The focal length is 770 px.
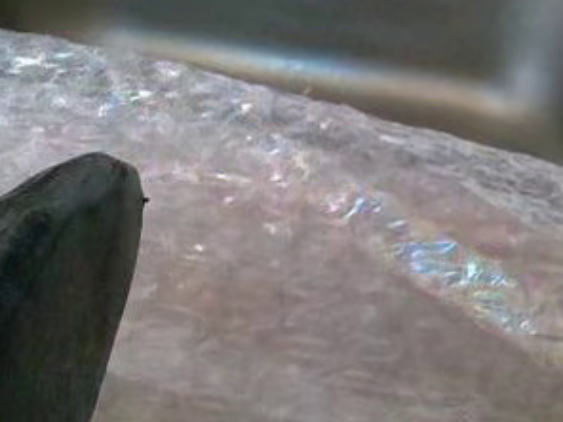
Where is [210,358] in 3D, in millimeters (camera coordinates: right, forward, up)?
(-10, 115, -21)

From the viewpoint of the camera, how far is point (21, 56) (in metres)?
0.172

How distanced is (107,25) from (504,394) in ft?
1.514

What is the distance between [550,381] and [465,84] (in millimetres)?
416

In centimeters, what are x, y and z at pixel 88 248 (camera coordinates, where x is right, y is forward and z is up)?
(-2.1, 8.4, -0.4)

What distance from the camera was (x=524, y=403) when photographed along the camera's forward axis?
11.5 centimetres

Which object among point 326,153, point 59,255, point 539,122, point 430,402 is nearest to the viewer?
point 59,255

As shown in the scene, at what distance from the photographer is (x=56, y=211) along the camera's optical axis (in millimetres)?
79

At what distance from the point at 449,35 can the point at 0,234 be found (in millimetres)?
463

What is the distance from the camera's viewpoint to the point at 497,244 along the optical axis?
0.458 ft

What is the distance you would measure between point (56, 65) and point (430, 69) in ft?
1.252

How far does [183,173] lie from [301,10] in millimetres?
385

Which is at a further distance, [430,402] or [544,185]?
[544,185]

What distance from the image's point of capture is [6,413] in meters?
0.066

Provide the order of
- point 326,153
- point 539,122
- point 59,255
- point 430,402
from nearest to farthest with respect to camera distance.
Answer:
point 59,255, point 430,402, point 326,153, point 539,122

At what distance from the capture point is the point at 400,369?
0.117m

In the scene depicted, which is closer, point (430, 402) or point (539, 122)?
point (430, 402)

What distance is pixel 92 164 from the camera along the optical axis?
0.095m

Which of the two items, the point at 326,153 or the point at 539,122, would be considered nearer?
the point at 326,153

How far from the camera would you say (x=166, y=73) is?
17.1cm

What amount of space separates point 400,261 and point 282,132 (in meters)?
0.040

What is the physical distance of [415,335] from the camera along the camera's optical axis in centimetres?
12.2

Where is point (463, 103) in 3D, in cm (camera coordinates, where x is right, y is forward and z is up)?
(12.4, 51.1, 7.4)
